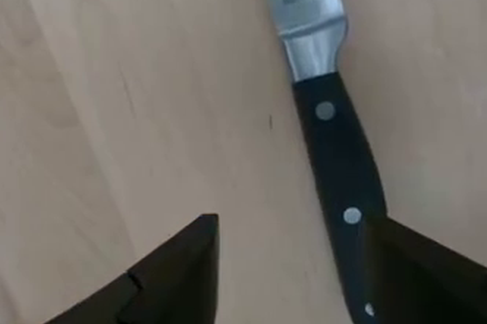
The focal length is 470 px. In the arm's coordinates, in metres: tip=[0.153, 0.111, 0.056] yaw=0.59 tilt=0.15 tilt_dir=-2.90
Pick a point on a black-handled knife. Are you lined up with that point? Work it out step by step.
Black-handled knife: at (336, 163)
Spot straight below the gripper: (297, 148)
Offset right in the image ≈ 0.013 m
Offset up in the image ≈ 0.000 m
Image right, in the arm's axes = (cos(yaw), sin(yaw)) = (cos(0.59), sin(0.59)) = (0.831, 0.556)
Image up, in the arm's axes = (-sin(yaw), cos(yaw)) = (-0.556, 0.831)
Move = offset right × image right + offset up × image up = 0.013 × (0.831, 0.556) + 0.000 × (-0.556, 0.831) = (0.011, 0.007) m
Target = tip + move = (0.153, 0.111) + (0.011, 0.007) = (0.164, 0.118) m
Distance to move = √(0.011² + 0.007²) = 0.013 m
Lined up (within 0.02 m)? 0.013 < 0.02, so yes
